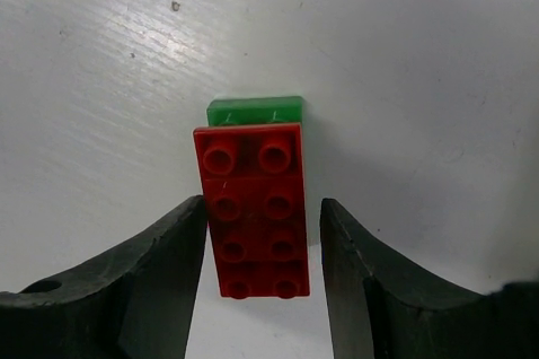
Prompt: If your eyes travel up the frame, which of the red lego at (249, 164) or the green brick at (257, 110) is the final one they meet?
Response: the green brick

Prompt: Trimming the picture strip by strip from its bottom, does the green brick at (257, 110) survive longer than the red lego at (249, 164)?
Response: yes

